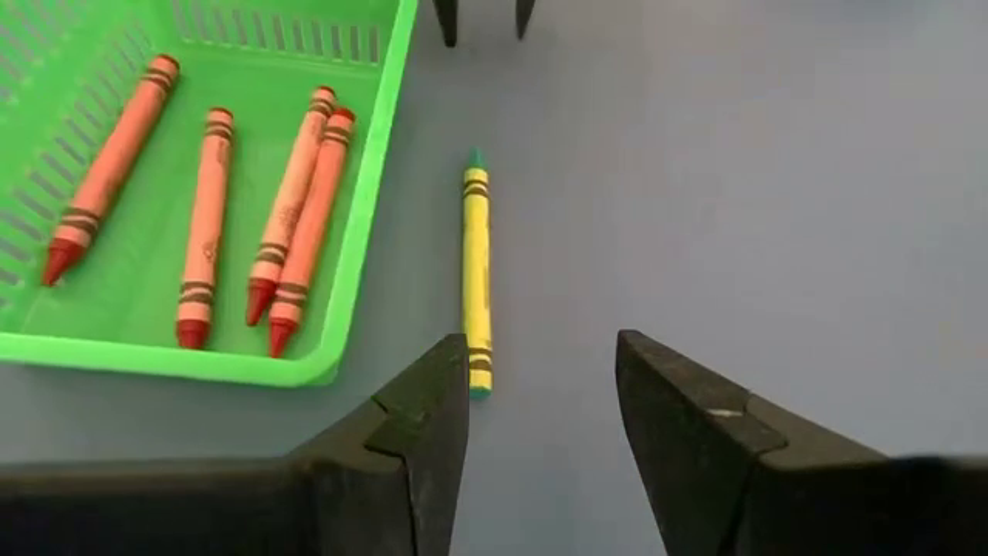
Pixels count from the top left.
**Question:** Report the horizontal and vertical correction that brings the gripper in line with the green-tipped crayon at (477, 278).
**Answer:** Left by 1.5 cm, then up by 0.2 cm

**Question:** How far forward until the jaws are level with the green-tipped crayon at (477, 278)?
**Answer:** Around 4.5 cm

